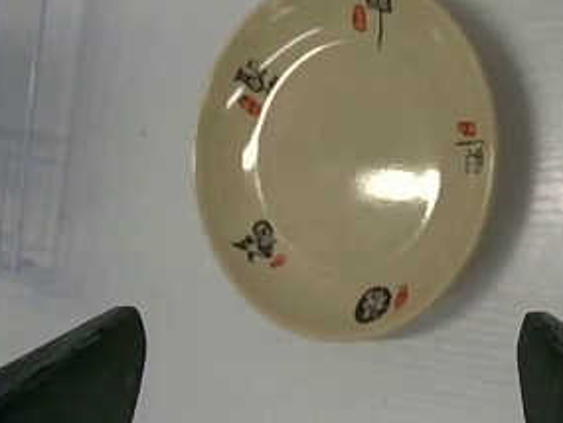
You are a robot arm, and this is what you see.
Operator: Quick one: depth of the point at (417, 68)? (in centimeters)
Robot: 30.3 centimeters
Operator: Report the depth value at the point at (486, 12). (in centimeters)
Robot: 29.3 centimeters
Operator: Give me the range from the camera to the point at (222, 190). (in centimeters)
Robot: 36.0 centimeters
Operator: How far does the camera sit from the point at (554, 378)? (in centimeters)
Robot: 11.8 centimeters
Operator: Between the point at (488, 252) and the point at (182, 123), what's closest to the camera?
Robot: The point at (488, 252)
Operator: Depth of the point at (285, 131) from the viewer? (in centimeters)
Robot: 34.9 centimeters
